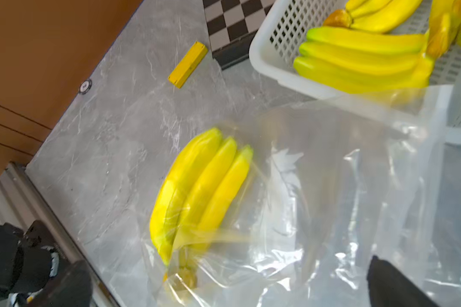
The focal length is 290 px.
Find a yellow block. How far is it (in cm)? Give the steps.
Position in the image: (189, 63)
Opposite edges: (173, 84), (203, 44)
Apparent span = sqrt((203 - 173)**2 + (84 - 44)**2) = 50 px
True span ~ 9.3 cm
Depth = focal length * true span / apparent span = 290 * 9.3 / 50 = 53.9 cm
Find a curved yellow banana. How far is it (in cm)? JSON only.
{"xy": [395, 13], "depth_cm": 38.5}
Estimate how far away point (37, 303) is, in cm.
7.5
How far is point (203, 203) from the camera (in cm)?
38.2
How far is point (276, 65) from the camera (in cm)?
40.6
